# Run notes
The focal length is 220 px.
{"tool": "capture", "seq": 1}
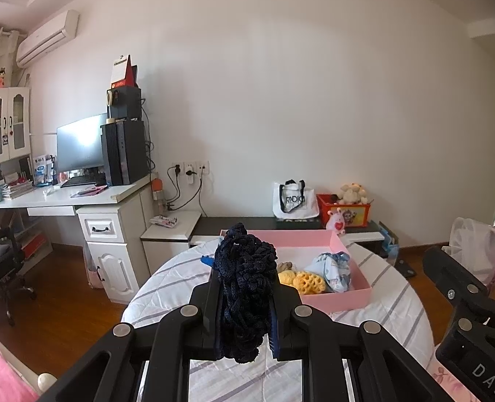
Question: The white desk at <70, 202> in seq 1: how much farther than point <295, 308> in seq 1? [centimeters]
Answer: 96

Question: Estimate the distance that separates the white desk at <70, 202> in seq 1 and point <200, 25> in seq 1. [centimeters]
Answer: 146

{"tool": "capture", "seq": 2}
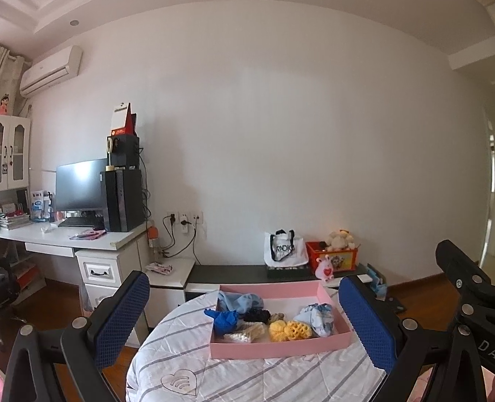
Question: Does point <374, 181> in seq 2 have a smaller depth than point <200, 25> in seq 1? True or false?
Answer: false

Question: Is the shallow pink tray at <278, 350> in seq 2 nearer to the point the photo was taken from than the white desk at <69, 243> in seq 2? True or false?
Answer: true

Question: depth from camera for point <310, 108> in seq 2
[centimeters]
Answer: 154

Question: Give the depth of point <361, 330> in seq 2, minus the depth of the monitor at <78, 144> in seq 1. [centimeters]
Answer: -126

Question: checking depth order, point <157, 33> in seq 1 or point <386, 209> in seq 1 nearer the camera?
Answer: point <157, 33> in seq 1

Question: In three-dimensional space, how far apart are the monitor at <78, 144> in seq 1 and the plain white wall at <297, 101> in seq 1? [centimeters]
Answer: 164

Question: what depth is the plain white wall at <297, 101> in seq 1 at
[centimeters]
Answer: 142

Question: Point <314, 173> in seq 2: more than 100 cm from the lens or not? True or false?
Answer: true

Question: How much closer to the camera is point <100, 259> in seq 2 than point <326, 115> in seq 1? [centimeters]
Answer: 41

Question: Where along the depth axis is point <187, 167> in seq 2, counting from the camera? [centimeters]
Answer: 155

